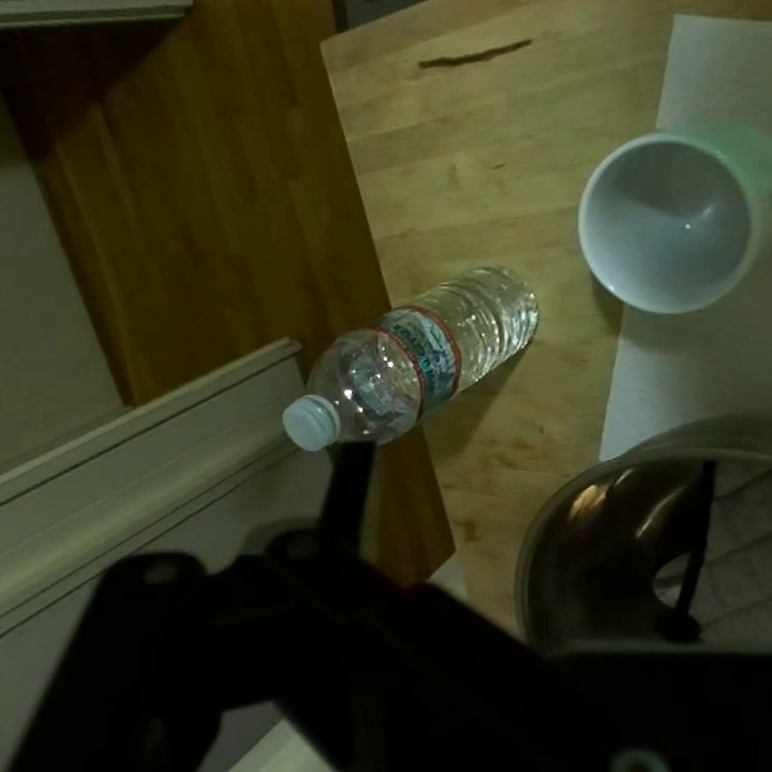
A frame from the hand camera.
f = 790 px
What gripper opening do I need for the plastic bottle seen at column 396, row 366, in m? 0.058 meters or so.
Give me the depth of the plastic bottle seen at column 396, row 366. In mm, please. It's about 416 millimeters away.
